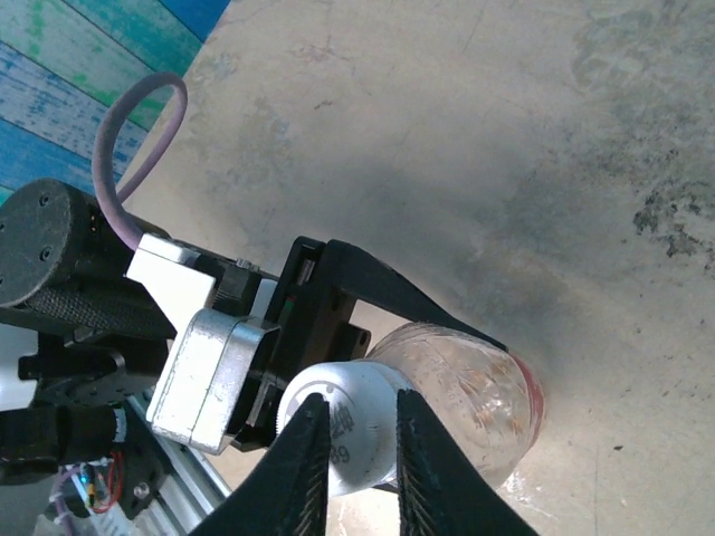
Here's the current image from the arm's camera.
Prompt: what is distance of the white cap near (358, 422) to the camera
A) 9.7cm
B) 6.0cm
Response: A

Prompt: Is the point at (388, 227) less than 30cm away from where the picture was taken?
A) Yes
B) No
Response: B

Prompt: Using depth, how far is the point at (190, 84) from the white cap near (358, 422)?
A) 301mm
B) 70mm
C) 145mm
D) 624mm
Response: D

